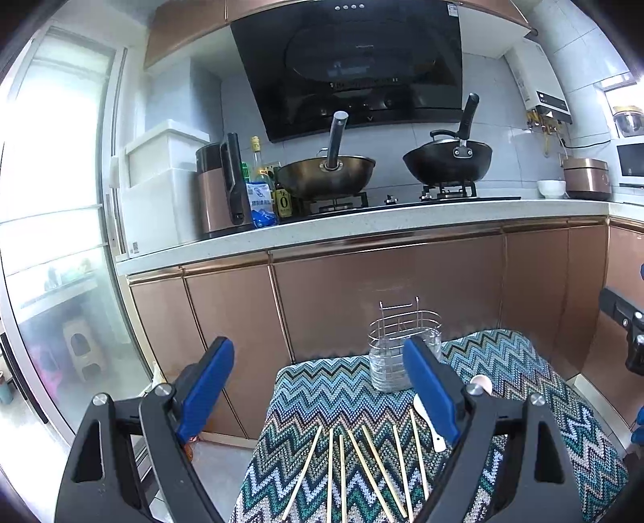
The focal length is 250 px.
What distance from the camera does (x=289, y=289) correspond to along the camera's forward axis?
57.4 cm

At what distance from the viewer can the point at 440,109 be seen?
2.723 feet

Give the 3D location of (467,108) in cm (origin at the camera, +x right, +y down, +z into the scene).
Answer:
(35.5, -38.8, 41.3)

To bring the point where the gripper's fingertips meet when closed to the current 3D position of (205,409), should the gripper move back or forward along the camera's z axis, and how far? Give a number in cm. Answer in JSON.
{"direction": "back", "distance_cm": 5.3}

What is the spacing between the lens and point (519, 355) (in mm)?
391

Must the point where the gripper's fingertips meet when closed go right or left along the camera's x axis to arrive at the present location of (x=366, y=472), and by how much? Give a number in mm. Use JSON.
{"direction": "right", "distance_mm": 69}

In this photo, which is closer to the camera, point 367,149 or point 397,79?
point 397,79

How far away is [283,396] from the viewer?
466 mm

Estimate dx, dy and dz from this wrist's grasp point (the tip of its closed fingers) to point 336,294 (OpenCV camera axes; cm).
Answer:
(4.0, 1.9, 43.4)

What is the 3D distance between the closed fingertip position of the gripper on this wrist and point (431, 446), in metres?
0.337

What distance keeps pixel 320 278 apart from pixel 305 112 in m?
0.763

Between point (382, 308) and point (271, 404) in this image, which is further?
point (382, 308)

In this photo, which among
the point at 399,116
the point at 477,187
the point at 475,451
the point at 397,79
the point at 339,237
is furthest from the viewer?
the point at 477,187

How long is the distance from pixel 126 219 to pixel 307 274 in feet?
1.968

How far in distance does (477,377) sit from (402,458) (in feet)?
0.709

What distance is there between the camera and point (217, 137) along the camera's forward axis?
98.1 cm

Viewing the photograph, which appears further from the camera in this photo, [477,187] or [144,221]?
[477,187]

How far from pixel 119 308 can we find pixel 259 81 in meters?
1.105

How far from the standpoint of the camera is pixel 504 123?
33.30 inches

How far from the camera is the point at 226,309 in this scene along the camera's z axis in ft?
2.004

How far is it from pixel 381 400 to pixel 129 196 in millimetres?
862

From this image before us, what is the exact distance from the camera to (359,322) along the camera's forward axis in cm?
57.6

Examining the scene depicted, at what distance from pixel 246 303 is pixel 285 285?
116 mm

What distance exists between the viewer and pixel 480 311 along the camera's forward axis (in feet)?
1.754

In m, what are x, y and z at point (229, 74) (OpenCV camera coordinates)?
(-0.465, -1.020, 0.917)

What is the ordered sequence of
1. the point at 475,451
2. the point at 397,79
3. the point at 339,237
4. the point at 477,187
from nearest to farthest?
1. the point at 475,451
2. the point at 339,237
3. the point at 397,79
4. the point at 477,187

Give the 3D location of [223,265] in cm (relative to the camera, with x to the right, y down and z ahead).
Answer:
(-23.4, -1.4, 57.8)
